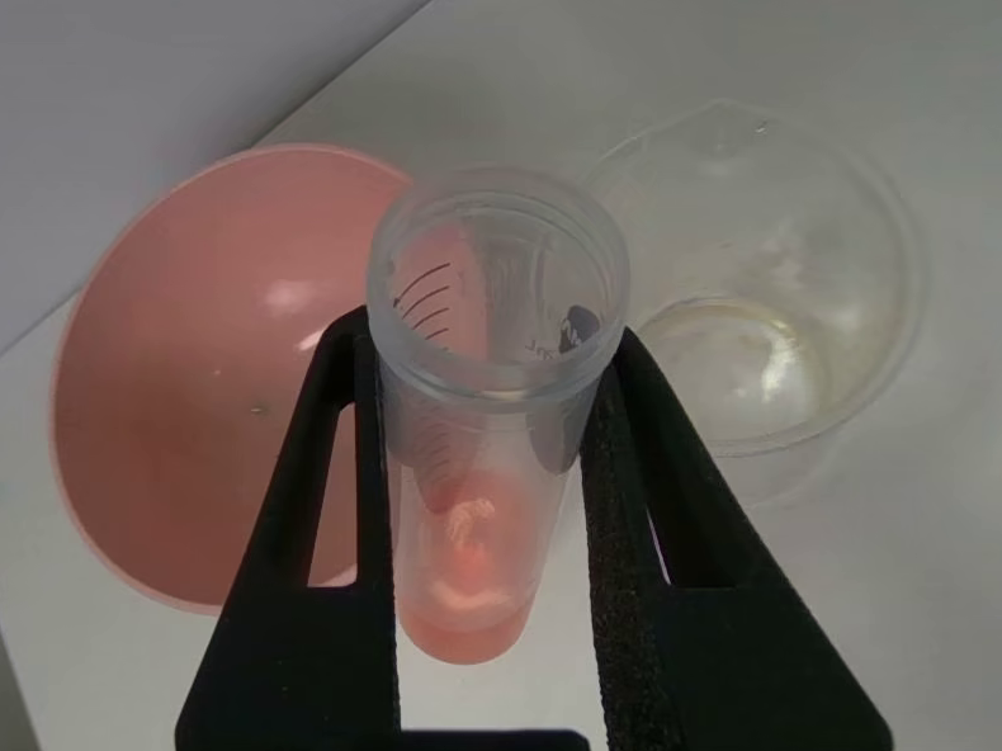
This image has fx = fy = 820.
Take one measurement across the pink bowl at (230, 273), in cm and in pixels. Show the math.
Actual size ≈ 14.3 cm
Edges: (101, 557), (292, 145)
Size in the image = √((292 - 101)² + (557 - 145)²) = 454 px
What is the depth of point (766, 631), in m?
0.072
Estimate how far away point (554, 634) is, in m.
0.273
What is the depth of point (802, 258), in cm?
27.8
